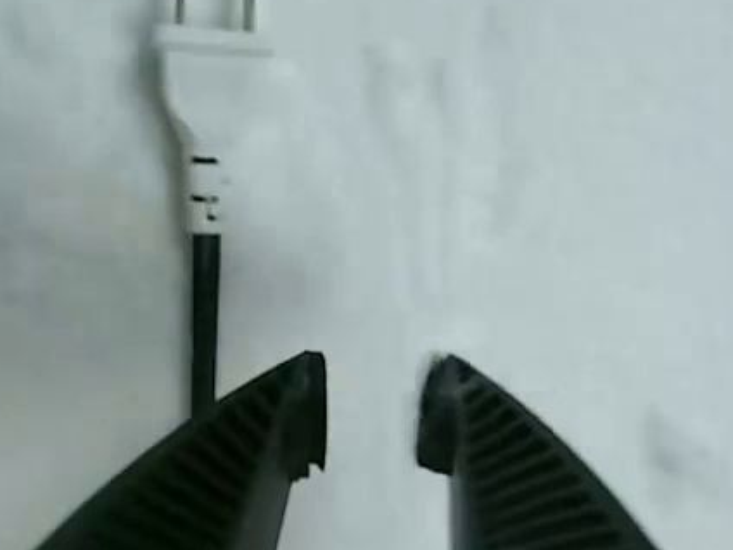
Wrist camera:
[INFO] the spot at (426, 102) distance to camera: 163 millimetres
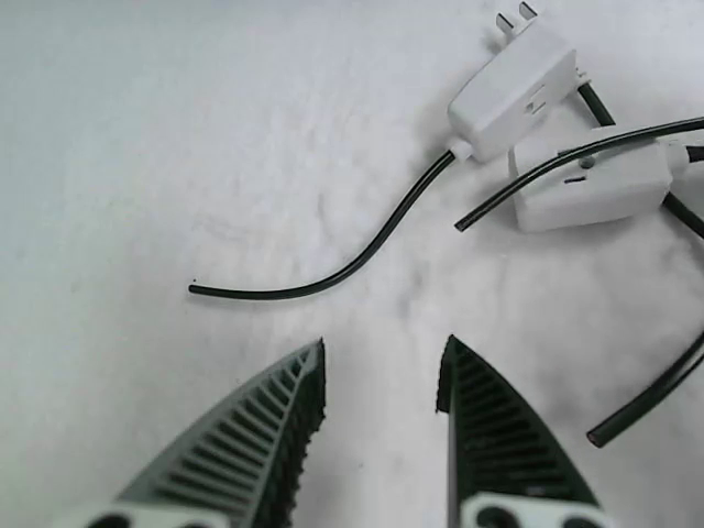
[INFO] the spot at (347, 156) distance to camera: 196 millimetres
